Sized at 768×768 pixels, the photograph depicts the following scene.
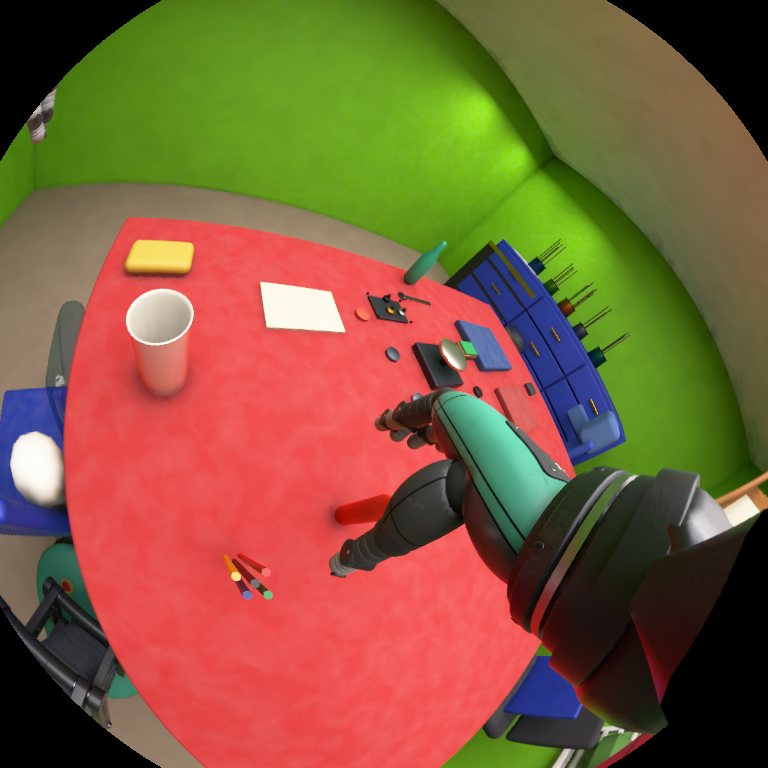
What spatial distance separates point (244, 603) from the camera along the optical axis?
0.247 m

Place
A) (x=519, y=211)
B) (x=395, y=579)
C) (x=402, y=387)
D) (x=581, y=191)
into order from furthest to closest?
(x=519, y=211), (x=581, y=191), (x=402, y=387), (x=395, y=579)

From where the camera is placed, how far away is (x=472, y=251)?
3591mm

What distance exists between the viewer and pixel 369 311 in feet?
2.478

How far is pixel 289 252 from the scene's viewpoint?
67.6 centimetres

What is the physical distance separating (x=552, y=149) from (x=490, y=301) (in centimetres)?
274.2

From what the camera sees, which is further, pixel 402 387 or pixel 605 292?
pixel 605 292

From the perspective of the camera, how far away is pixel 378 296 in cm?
82.8

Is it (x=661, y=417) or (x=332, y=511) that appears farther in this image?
(x=661, y=417)

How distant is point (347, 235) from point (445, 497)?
3085mm

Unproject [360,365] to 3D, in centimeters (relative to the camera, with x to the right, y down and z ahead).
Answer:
(-5.5, -4.3, 62.3)

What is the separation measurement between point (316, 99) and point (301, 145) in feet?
1.632

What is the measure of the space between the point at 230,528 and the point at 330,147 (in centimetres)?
292.9

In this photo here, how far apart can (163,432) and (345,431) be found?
0.329 m

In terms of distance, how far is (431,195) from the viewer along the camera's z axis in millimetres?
2762

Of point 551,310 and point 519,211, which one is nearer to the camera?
point 551,310

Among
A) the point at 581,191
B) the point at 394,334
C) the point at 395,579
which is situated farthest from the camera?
the point at 581,191

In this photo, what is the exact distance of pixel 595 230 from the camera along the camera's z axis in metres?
2.203

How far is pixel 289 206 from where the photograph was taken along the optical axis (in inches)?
89.91

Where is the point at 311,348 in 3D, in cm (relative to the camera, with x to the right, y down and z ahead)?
(-15.6, -7.6, 55.8)

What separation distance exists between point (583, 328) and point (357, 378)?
8.540 feet

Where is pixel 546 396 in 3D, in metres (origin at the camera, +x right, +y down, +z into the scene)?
(1.567, 0.121, 2.252)

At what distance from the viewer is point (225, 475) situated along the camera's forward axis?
1.094 ft
